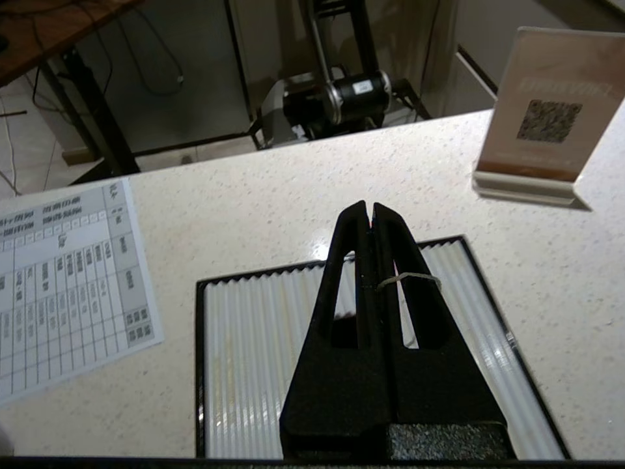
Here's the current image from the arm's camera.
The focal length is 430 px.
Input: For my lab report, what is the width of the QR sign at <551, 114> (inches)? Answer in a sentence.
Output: The QR sign at <551, 114> has a width of 1.7 inches.
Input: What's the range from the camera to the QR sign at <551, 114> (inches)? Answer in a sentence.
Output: The camera is separated from the QR sign at <551, 114> by 14.7 inches.
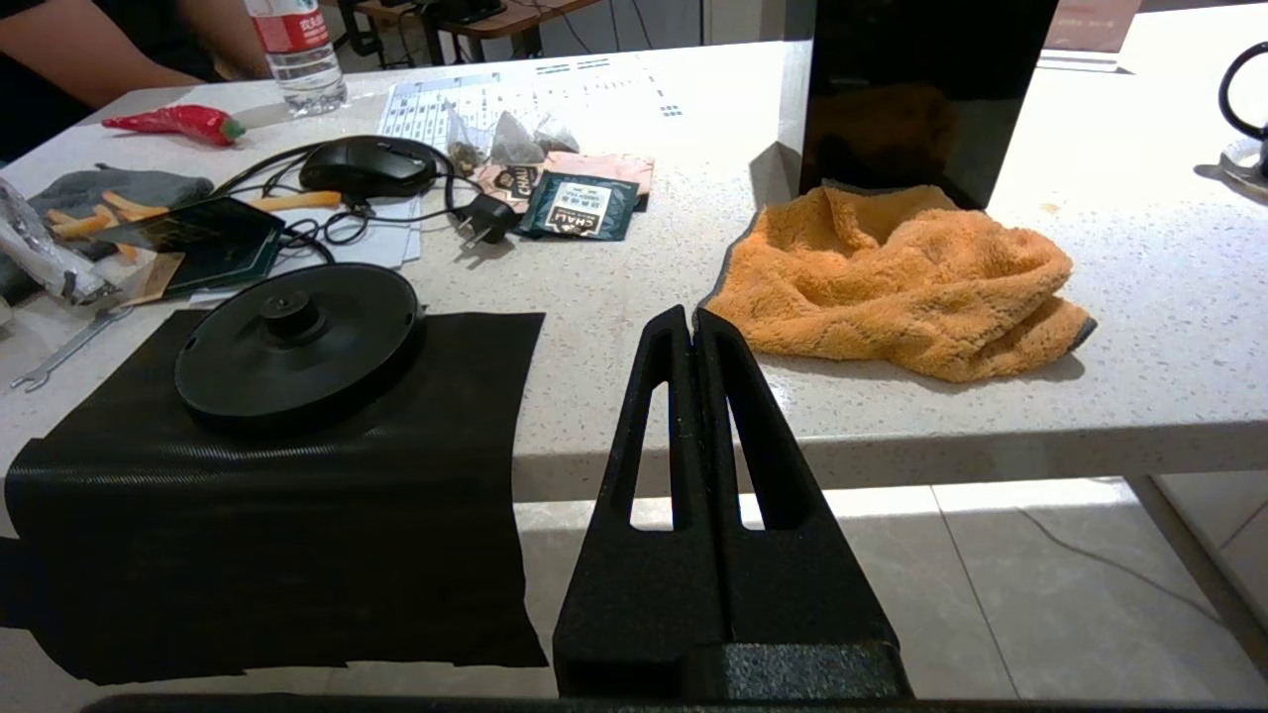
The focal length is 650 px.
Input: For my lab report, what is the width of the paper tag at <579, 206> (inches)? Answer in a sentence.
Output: The paper tag at <579, 206> has a width of 1.5 inches.
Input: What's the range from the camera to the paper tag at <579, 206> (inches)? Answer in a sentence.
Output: The camera is separated from the paper tag at <579, 206> by 17.5 inches.
